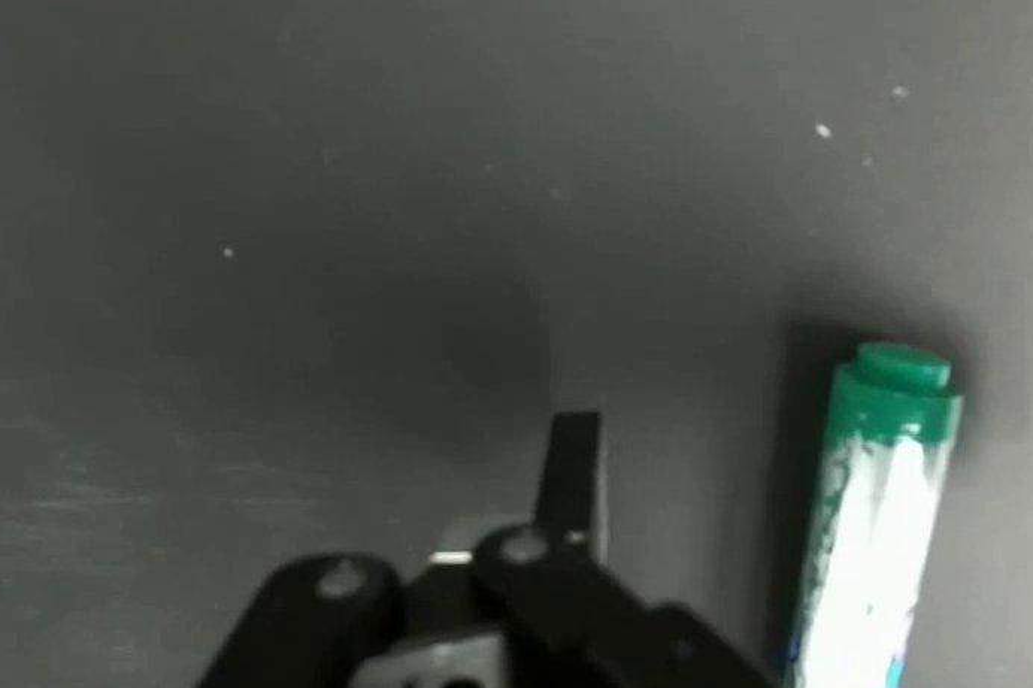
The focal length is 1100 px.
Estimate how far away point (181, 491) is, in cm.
18.5
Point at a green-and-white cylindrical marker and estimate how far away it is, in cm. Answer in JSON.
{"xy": [877, 514], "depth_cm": 16.8}
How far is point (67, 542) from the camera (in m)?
0.187
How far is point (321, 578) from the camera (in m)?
0.110
